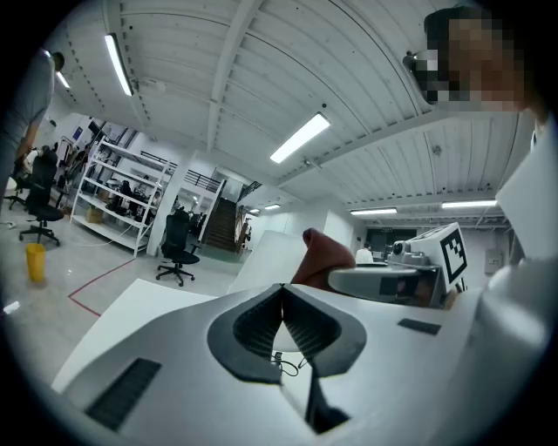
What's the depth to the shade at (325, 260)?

~13 centimeters.

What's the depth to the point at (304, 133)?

~141 centimeters.

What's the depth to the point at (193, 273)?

~222 centimeters.

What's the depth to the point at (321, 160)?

~221 centimeters.

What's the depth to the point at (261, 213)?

~597 centimeters.

